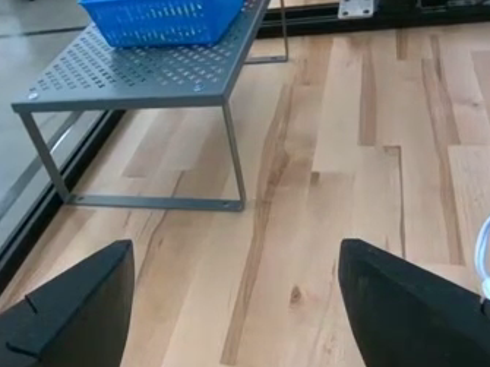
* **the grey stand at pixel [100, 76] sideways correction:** left 0.106 metres
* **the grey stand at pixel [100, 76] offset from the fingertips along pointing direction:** 0.369 metres
